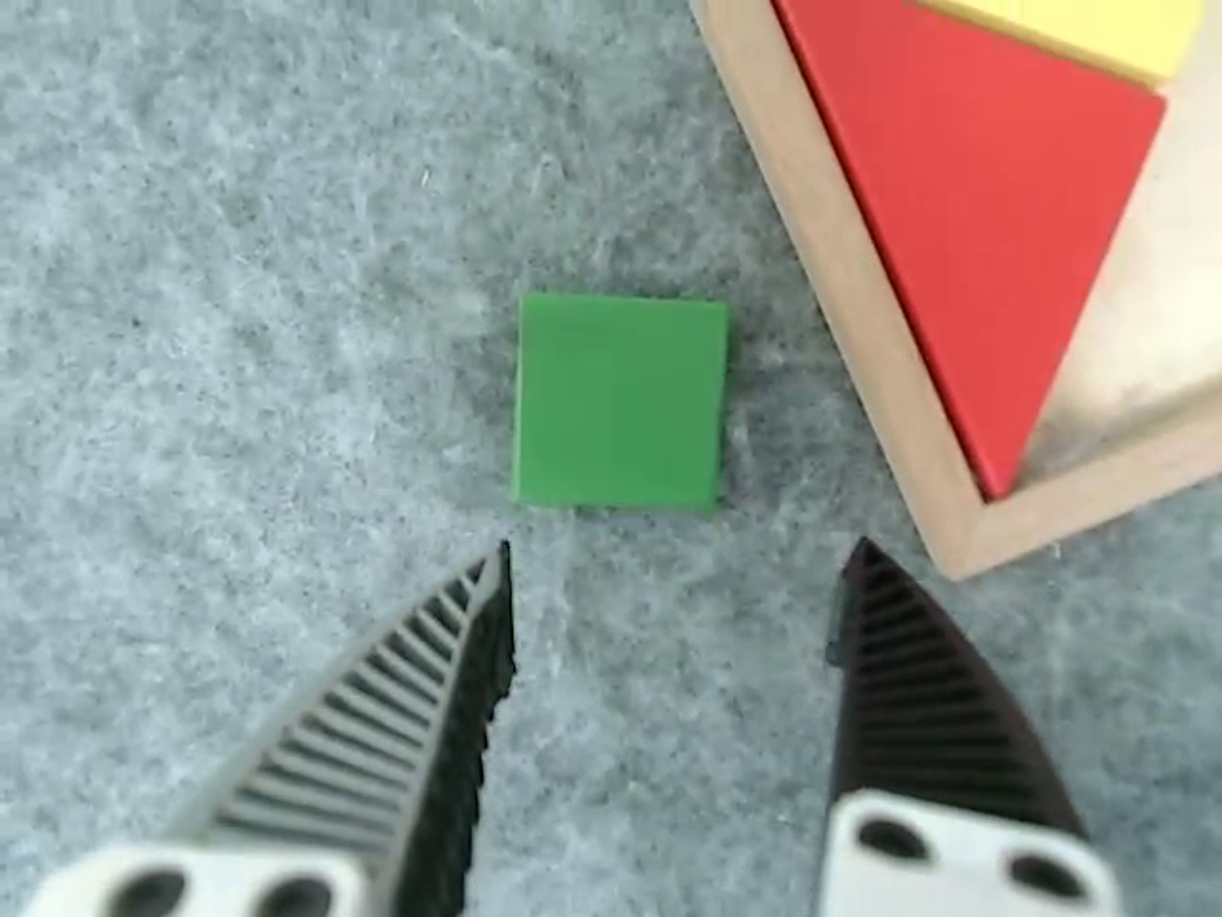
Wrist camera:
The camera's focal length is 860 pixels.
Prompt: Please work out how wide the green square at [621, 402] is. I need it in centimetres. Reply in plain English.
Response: Close to 3.2 centimeters.

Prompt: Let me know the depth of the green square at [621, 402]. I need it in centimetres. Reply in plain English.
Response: About 13.5 centimeters.

